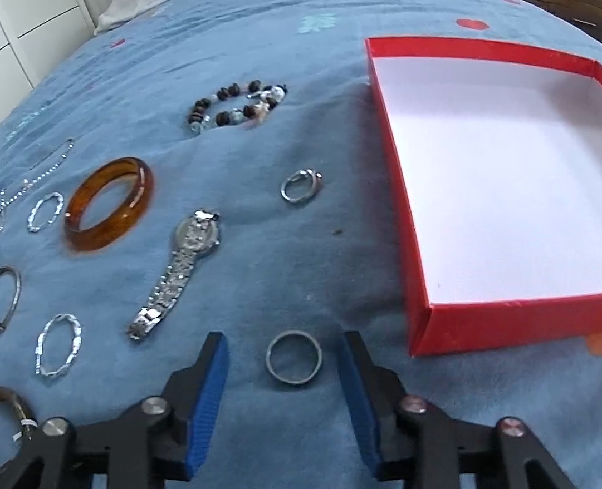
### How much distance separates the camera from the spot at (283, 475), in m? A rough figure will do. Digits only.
0.10

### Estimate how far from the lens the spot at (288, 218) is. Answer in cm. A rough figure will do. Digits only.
16

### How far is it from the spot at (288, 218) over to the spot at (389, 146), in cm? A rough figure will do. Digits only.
6

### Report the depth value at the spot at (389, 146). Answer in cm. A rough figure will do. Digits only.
14

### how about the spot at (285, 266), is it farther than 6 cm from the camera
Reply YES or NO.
YES

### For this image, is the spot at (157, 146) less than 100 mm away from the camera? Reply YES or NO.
NO

